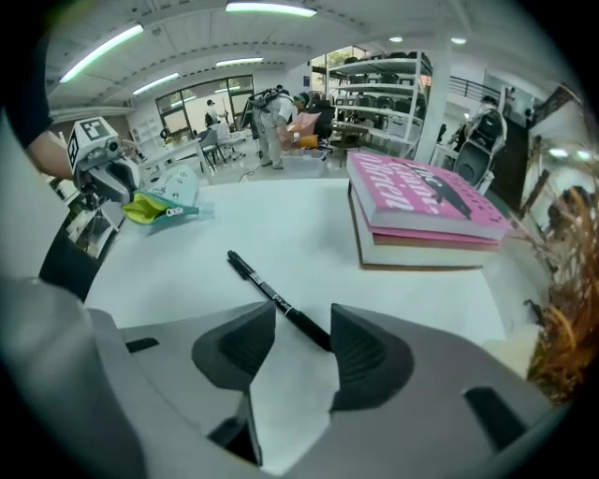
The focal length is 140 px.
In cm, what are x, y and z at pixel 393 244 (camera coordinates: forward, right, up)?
(11.5, 8.3, -0.7)

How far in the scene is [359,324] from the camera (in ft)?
0.212

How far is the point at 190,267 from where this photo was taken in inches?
6.05

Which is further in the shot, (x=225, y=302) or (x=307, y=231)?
(x=307, y=231)

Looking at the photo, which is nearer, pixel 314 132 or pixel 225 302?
pixel 225 302

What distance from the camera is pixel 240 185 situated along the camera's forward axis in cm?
29.6

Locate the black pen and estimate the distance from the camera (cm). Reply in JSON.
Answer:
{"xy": [272, 293], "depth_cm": 12.7}

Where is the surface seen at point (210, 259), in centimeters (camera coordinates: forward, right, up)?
(16.2, -11.7, -2.9)

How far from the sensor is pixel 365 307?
119 mm

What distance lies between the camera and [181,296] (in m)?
0.126

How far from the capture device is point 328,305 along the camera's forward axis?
0.123 metres

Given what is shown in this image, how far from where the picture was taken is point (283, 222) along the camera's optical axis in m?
0.205

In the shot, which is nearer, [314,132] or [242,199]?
[242,199]

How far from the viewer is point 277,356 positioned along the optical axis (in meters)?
0.094

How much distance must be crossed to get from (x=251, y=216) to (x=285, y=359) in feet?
0.633

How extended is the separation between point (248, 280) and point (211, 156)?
12.312 feet

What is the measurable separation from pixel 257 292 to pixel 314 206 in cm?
15.6

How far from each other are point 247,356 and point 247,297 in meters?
0.071
